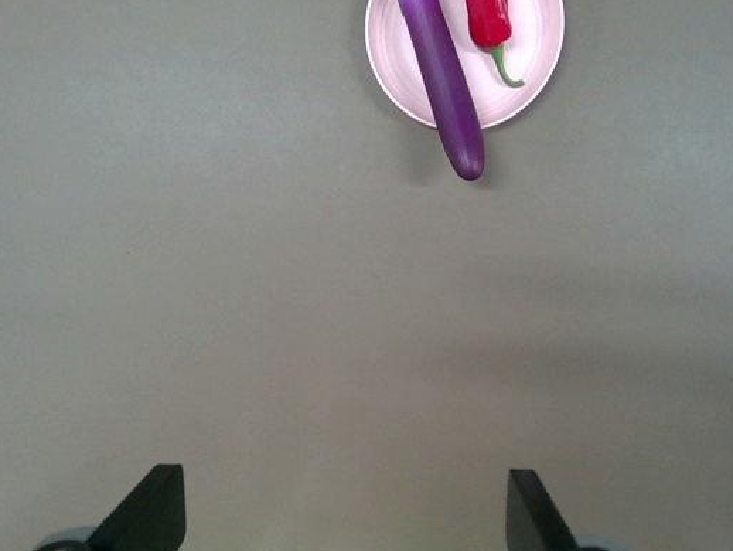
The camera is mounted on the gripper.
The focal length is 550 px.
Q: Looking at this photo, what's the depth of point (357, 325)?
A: Around 0.639 metres.
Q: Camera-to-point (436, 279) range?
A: It's 0.624 metres away.
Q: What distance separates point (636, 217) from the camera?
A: That's 0.597 metres.
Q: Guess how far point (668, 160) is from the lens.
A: Approximately 0.585 metres.
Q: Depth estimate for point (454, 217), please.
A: Point (454, 217) sits about 0.612 metres away.
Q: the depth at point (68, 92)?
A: 0.617 metres, roughly.
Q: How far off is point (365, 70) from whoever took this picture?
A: It's 0.594 metres away.
